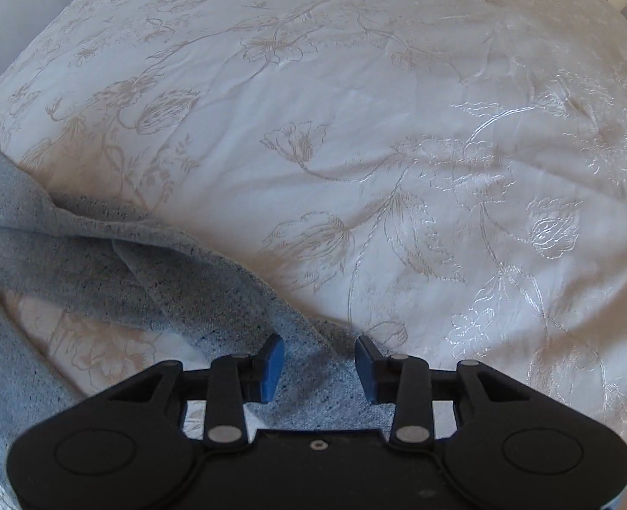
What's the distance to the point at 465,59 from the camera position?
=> 10.5 in.
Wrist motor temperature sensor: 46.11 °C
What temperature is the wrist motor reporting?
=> 46.11 °C
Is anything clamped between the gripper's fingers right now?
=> No, the fingers look open with nothing clamped
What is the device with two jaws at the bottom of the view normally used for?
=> Grasping and picking up objects
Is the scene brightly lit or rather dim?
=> Rather dim, with soft shadows
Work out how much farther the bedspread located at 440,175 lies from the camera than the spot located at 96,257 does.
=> 1.2 in.
